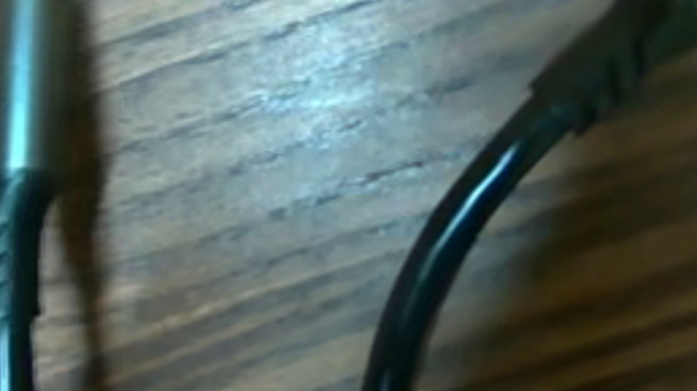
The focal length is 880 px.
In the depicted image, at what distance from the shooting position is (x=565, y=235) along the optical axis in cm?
9.6

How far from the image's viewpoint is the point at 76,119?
0.10 m

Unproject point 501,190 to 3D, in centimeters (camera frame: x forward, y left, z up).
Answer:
(9.2, -1.6, 0.1)

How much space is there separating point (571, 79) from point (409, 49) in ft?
0.06

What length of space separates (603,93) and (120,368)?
0.07 m

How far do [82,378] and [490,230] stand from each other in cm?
5.4

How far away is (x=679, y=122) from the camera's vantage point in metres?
0.09

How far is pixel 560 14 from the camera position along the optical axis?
92 mm

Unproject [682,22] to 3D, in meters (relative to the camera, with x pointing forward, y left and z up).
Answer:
(0.085, -0.032, 0.017)

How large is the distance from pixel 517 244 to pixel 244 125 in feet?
0.11

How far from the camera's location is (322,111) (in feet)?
0.32

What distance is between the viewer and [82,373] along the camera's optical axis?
10.9cm

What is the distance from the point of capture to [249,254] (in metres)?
0.10

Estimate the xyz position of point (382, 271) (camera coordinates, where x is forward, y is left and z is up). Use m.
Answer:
(0.100, -0.004, -0.009)

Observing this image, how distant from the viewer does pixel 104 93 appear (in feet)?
0.33

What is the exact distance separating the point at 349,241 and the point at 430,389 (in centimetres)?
2.0

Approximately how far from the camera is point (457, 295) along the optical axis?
0.326 ft

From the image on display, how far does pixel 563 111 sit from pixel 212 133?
39 mm
